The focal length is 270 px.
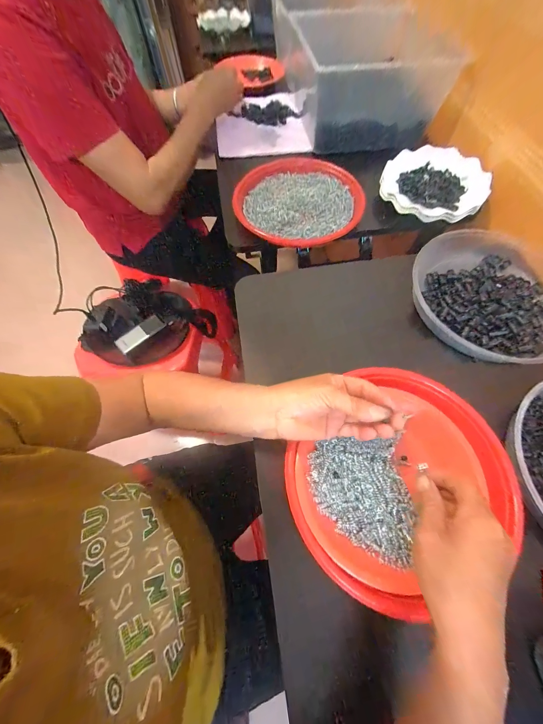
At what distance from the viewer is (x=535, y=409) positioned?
0.33 m

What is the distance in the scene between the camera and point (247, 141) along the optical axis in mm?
666

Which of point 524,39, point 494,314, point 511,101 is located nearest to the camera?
point 494,314

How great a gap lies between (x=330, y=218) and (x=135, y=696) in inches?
24.86

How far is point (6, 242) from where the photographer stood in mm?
596

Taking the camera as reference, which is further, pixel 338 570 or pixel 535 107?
pixel 535 107

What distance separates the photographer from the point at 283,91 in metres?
0.75

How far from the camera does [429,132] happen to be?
1.907 feet

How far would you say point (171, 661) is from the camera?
0.21 m

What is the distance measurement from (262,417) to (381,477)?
149 mm

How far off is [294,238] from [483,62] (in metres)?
0.47

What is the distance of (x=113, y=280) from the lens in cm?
69.5

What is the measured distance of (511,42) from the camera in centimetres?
46.4

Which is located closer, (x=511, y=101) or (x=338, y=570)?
(x=338, y=570)

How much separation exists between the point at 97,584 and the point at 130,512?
0.05 metres

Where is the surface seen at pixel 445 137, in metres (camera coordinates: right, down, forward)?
(0.383, -0.494, 0.584)

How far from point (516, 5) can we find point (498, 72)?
0.08 m

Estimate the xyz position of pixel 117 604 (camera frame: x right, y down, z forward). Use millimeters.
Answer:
(-126, 200, 218)

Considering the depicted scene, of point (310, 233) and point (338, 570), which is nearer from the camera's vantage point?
point (338, 570)

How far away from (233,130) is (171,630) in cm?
95.3

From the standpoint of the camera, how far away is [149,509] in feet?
0.89

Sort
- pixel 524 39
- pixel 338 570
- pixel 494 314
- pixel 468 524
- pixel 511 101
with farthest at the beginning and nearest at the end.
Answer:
pixel 511 101, pixel 524 39, pixel 494 314, pixel 338 570, pixel 468 524

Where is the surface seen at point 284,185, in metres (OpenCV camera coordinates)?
(0.027, -0.367, 0.551)
